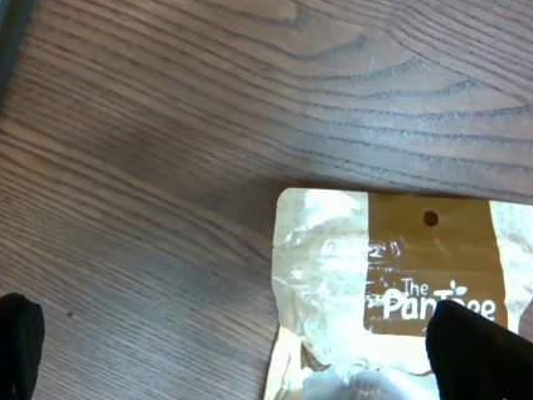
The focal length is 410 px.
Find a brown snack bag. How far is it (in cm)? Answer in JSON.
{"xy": [381, 254], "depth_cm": 18.8}
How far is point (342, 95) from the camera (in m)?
0.225
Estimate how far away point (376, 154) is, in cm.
22.7
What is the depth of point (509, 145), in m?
0.220
